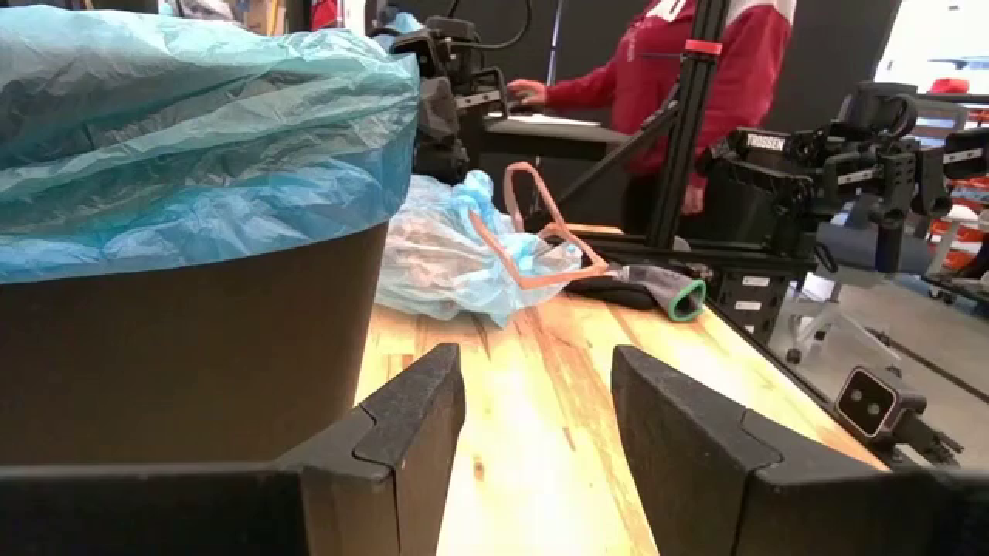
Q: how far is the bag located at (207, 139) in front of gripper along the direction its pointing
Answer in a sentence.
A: The forward offset of the bag located at (207, 139) from the gripper's fingertips along the tool axis is 4.5 cm.
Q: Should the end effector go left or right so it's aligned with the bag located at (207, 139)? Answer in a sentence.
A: In the photo, the bag located at (207, 139) is found to the left of the gripper.
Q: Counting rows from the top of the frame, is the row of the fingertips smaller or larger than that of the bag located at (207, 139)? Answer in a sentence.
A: The row number is larger for the fingertips.
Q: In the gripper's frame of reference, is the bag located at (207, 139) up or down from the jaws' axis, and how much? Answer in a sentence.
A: For the arm to point straight at the bag located at (207, 139), its up/down shift in the gripper's frame is 4.6 cm up.
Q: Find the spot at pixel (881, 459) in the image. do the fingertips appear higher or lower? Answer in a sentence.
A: The fingertips are higher in the image.
